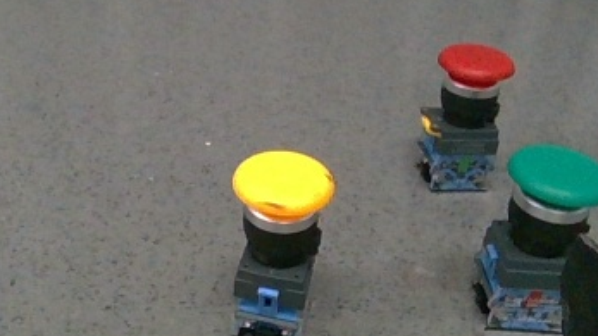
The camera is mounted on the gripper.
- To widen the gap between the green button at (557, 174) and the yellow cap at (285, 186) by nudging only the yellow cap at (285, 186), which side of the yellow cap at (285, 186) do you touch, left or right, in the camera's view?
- right
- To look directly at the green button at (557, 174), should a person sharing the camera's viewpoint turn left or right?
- right
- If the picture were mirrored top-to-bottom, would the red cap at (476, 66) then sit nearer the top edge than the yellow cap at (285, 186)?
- no
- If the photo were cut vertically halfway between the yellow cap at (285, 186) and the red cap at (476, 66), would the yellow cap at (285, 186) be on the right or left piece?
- left
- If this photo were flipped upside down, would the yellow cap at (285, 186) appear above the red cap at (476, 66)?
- yes
